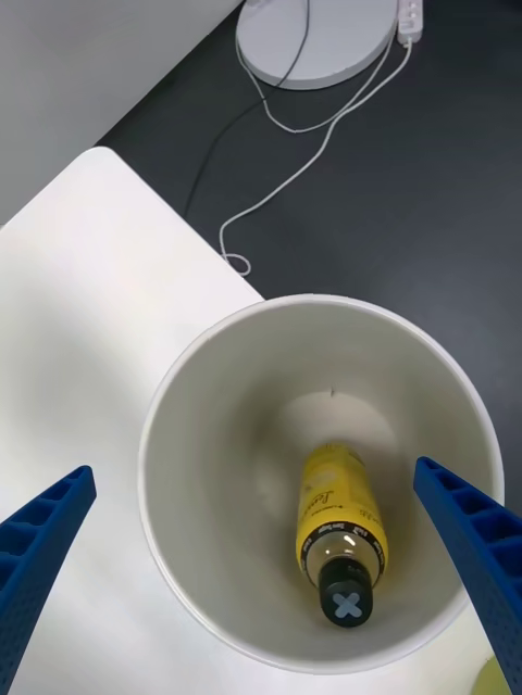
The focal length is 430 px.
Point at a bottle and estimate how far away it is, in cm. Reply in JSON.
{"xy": [342, 539], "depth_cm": 27.1}
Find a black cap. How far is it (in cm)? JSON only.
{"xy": [345, 592], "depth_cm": 23.9}
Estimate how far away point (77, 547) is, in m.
0.50
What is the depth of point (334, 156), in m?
1.42
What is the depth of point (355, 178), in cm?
137.7
